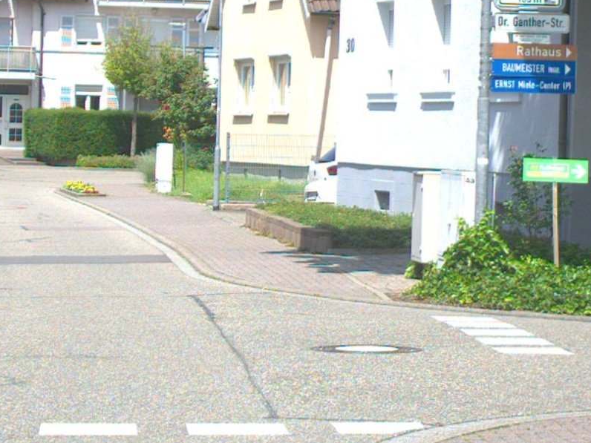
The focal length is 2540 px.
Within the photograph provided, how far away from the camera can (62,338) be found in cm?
1835

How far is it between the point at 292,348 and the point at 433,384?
262 cm

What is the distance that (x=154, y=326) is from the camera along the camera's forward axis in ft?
63.4

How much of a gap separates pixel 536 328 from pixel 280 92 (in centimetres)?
4380

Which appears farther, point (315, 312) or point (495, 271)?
point (495, 271)

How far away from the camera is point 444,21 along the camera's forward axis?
35.4 metres

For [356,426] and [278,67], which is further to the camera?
[278,67]

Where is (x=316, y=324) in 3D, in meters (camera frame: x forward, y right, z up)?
(19.76, 0.17, -0.80)

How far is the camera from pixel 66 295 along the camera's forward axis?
2289cm

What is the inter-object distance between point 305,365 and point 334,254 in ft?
42.4

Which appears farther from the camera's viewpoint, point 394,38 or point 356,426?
point 394,38

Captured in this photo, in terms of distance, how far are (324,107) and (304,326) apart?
132 ft

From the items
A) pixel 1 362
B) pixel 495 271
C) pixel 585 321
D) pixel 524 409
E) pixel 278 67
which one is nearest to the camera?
pixel 524 409

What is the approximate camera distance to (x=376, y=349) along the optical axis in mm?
17838

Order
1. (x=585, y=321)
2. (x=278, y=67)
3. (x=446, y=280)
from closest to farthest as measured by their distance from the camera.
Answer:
(x=585, y=321), (x=446, y=280), (x=278, y=67)

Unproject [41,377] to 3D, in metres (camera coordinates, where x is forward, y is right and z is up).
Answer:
(15.52, -1.56, -0.95)

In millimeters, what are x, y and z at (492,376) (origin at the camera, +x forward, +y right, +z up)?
(15963, 1230, -962)

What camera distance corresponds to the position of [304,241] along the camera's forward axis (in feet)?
106

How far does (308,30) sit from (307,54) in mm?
804

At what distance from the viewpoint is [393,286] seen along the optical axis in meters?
24.4

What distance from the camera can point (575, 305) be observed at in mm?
21599

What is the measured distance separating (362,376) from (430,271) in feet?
32.4

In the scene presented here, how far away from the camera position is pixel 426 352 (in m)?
17.7
